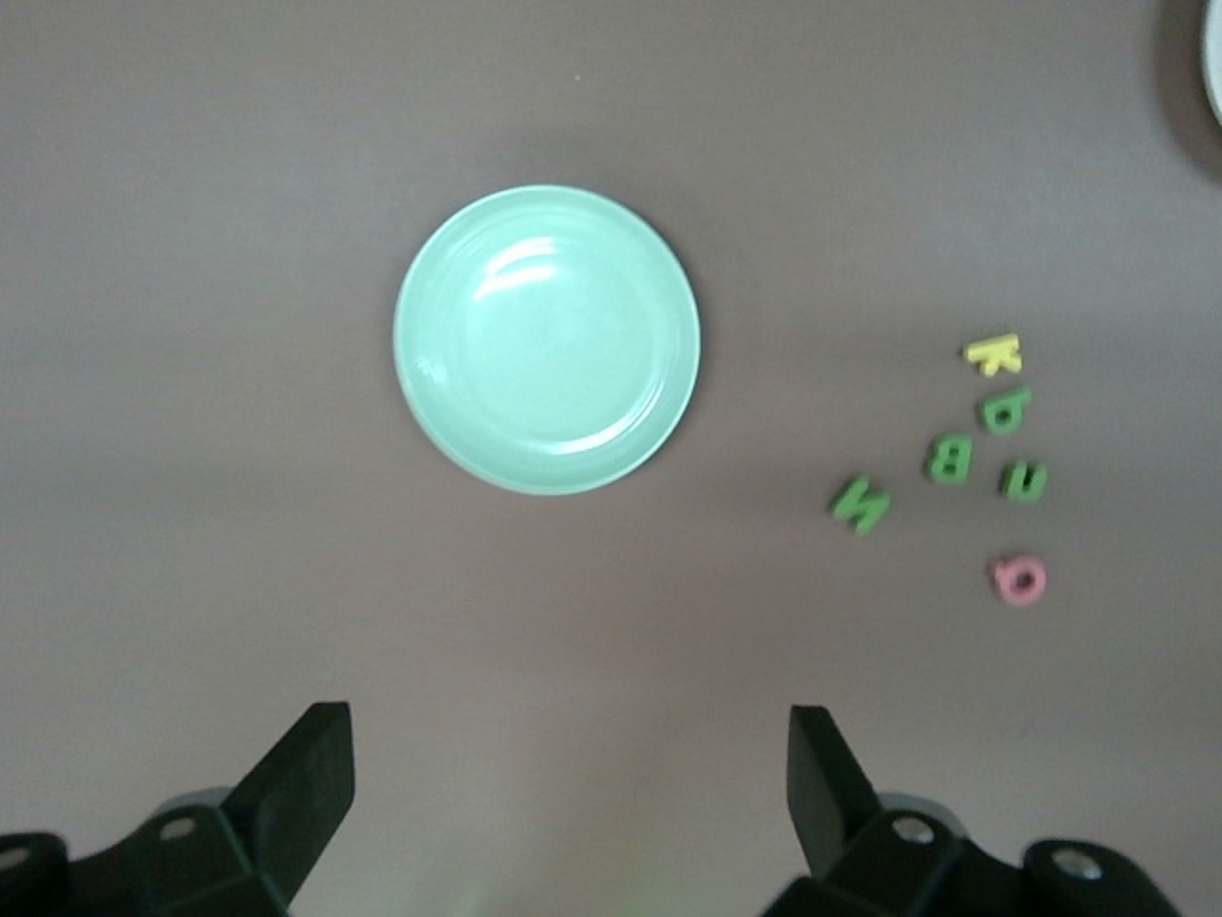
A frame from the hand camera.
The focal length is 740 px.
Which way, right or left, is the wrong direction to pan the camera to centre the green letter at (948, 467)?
Left.

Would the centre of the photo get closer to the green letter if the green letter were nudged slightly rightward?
No.

